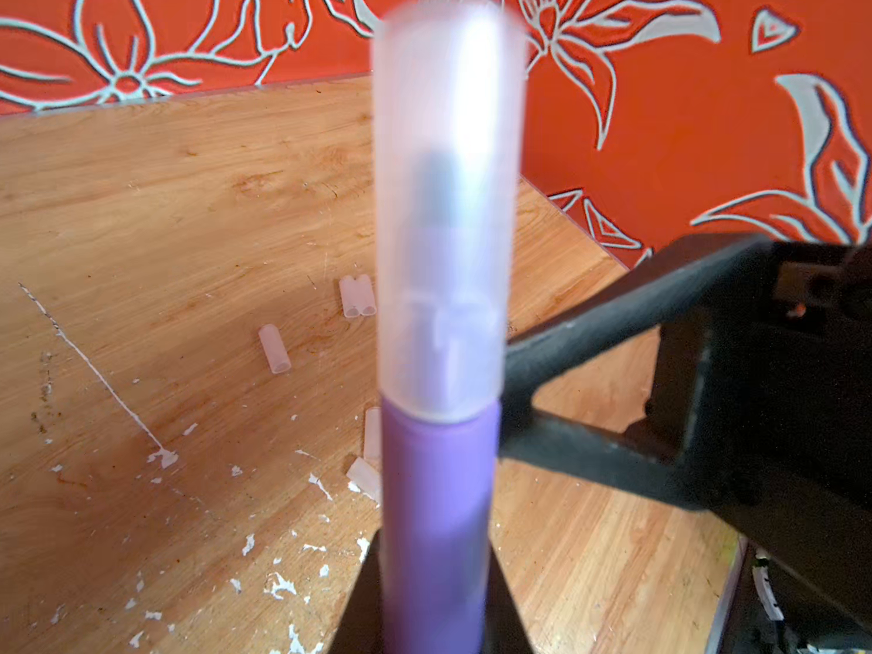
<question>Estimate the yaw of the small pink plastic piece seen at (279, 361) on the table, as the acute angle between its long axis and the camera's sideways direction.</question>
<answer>56°</answer>
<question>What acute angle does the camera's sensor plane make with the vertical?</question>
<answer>50°</answer>
